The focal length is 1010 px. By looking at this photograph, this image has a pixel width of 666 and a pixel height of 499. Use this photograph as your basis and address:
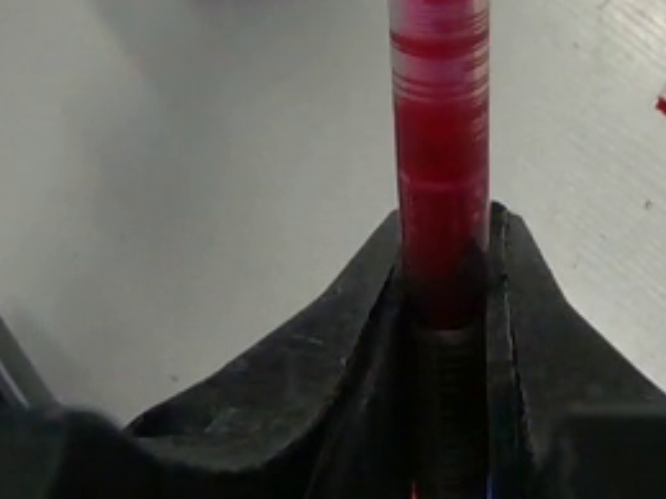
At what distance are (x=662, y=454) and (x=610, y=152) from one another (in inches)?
15.40

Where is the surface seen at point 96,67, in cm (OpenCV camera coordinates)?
(-13.6, -10.7, 60.3)

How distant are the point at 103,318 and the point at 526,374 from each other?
1.664ft

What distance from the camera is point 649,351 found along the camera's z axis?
1.283 ft

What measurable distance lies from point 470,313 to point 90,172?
0.518m

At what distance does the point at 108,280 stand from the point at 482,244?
1.563 ft

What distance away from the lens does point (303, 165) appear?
504 mm

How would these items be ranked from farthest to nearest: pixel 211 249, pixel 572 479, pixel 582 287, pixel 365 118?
pixel 211 249, pixel 365 118, pixel 582 287, pixel 572 479

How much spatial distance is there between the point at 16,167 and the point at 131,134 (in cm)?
9.5

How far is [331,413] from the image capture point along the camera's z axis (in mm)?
80

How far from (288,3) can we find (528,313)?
0.444 metres

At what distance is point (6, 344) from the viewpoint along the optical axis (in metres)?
0.615

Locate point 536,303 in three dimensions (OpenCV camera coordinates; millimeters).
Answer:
(21, 6, 104)

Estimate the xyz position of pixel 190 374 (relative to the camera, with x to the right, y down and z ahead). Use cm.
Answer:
(-6.9, 6.1, 53.3)

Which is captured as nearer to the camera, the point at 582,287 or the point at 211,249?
the point at 582,287

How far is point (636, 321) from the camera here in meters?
0.395

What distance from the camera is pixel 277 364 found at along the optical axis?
0.092 metres

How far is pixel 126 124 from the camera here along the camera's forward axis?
1.912 ft

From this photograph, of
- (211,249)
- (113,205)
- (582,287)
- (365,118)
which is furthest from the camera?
(113,205)

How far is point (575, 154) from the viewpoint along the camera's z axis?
0.418 meters

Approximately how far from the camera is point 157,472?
4.3 centimetres

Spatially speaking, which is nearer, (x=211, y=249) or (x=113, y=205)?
(x=211, y=249)
